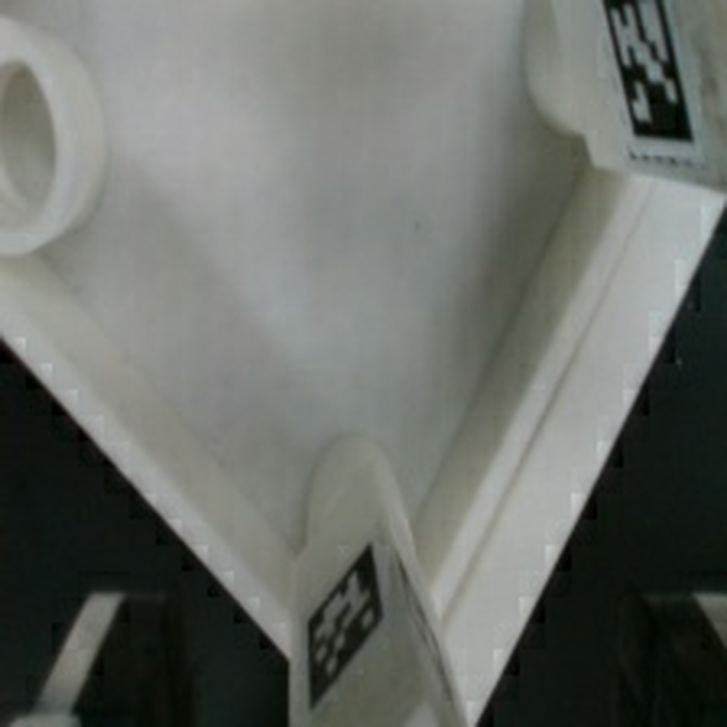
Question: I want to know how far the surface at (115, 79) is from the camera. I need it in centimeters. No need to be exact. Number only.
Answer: 15

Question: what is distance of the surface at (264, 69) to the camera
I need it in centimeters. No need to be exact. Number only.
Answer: 16

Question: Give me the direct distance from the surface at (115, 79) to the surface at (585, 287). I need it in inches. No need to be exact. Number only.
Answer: 6

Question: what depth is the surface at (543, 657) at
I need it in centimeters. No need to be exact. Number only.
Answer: 20

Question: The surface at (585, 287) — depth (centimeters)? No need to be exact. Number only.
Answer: 15

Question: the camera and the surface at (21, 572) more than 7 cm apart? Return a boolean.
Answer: True

